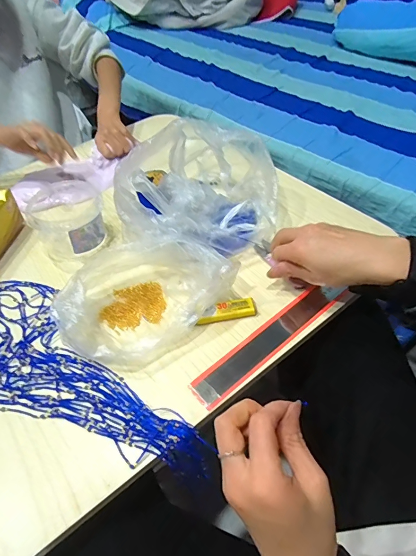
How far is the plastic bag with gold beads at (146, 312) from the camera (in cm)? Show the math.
Opposite edges: (192, 241), (83, 356)
True span ≈ 17.9 cm
Span in the image = sqrt((192 - 83)^2 + (356 - 241)^2) = 158 px
Focal length ≈ 370 px
Depth = focal length * true span / span in the image = 370 * 17.9 / 158 = 41.9 cm
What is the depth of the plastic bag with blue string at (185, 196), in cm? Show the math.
Opposite edges: (113, 187), (277, 187)
True span ≈ 22.2 cm
Span in the image = 277 - 113 = 164 px
Depth = focal length * true span / span in the image = 370 * 22.2 / 164 = 50.1 cm
